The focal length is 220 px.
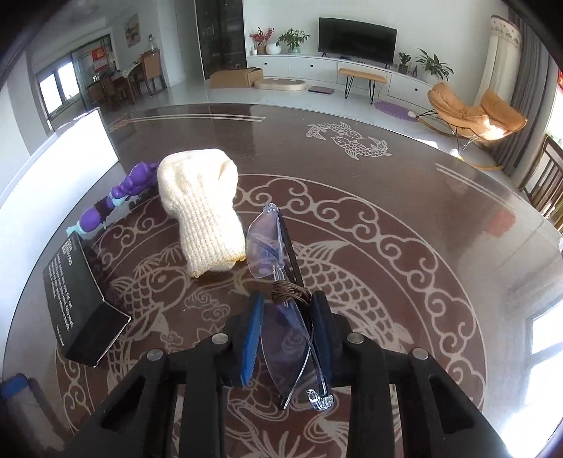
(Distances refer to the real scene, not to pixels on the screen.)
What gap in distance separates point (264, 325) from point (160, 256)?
98mm

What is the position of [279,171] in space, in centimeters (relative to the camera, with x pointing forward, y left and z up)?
(20.7, 0.7, 7.0)

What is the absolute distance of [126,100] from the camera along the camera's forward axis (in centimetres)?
257.8

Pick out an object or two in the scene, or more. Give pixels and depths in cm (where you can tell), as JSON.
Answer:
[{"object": "purple toy", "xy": [116, 199], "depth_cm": 16.1}, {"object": "cream knitted glove", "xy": [202, 208], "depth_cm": 13.4}, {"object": "black box", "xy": [72, 294]}]

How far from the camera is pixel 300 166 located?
21.2 centimetres

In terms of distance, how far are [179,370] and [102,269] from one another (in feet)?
0.491

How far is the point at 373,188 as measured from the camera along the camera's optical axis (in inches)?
7.59

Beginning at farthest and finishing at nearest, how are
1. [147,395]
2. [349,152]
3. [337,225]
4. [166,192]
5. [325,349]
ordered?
[349,152] → [337,225] → [166,192] → [325,349] → [147,395]

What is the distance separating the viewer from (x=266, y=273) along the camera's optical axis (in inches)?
5.42

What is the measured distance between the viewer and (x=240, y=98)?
1873mm

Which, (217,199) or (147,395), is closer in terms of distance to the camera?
(147,395)

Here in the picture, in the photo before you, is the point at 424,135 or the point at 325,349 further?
the point at 424,135

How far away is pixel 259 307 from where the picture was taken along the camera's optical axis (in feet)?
0.333

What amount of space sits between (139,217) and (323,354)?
197 millimetres

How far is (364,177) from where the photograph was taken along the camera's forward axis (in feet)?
0.666

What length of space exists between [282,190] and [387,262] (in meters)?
0.108

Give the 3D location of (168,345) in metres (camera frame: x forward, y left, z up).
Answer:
(0.111, 0.074, -0.065)

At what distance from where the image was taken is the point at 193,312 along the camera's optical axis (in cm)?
12.5
